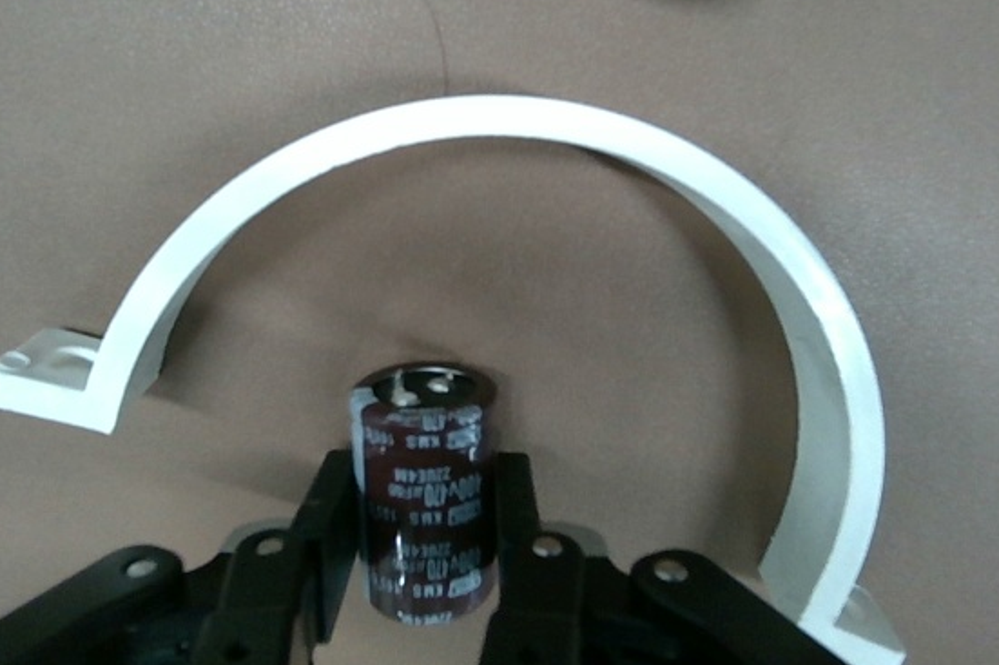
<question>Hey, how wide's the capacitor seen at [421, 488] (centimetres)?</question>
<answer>2.7 cm</answer>
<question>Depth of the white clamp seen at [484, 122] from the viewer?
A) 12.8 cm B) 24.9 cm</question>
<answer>A</answer>
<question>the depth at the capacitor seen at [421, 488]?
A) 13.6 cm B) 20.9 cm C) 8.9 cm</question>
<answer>A</answer>
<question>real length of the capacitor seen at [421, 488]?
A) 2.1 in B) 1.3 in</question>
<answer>A</answer>
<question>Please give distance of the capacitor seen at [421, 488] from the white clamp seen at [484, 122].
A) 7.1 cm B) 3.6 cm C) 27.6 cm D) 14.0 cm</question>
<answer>A</answer>
